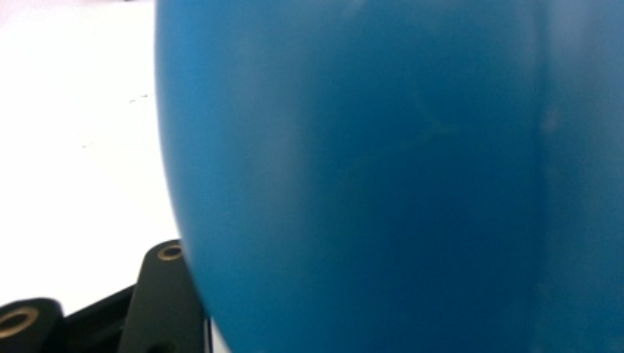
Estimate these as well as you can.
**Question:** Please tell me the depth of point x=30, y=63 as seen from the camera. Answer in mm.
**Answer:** Point x=30, y=63 sits about 293mm away.

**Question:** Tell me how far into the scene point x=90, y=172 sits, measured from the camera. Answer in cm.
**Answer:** It's roughly 21.9cm from the lens.

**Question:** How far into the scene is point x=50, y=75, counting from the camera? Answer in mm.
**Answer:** Its depth is about 283mm.

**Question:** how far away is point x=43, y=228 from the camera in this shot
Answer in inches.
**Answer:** Close to 7.6in.

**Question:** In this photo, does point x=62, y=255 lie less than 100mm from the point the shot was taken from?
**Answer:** no

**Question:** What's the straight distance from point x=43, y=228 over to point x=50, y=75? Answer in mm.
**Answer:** About 166mm, straight-line.

